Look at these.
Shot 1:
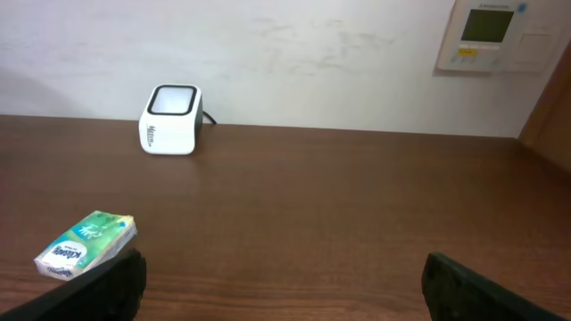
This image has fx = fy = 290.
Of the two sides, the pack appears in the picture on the left.
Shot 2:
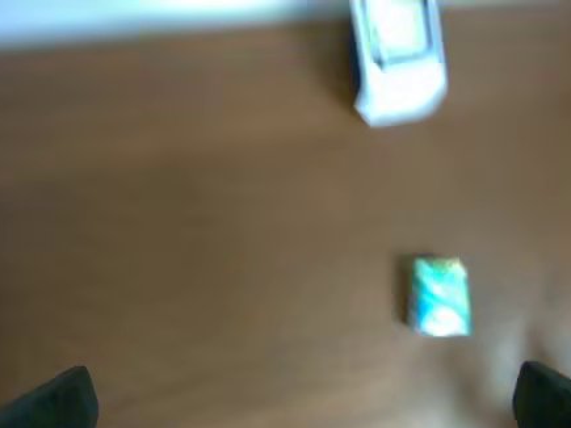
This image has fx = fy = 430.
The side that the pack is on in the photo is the right.
